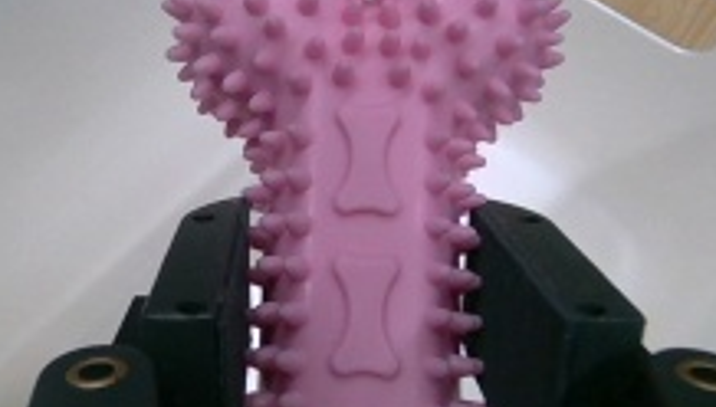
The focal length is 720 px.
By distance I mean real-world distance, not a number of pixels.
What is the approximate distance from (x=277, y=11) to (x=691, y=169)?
210 millimetres

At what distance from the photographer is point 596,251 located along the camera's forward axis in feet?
0.953

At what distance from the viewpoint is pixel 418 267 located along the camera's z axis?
80 millimetres

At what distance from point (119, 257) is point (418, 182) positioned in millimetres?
215

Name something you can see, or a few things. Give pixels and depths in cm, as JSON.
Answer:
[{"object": "pink spiked bone toy", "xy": [366, 300], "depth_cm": 7.8}]

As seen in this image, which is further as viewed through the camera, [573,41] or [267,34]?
[573,41]

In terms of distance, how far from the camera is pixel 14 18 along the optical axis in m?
0.174

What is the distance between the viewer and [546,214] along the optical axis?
0.980 feet

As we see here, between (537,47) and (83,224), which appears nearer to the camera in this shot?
(537,47)

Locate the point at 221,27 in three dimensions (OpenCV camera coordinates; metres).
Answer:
(-0.017, -0.022, 0.088)

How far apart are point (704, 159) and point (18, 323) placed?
0.243m

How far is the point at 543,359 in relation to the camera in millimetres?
76

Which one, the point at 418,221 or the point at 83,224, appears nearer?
the point at 418,221

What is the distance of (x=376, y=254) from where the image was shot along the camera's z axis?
0.080m

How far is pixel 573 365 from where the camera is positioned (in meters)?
0.072

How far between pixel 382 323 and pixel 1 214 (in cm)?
17.2

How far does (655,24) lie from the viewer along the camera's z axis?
35.5 cm

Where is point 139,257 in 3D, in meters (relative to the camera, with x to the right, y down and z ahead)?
(-0.087, 0.021, 0.276)
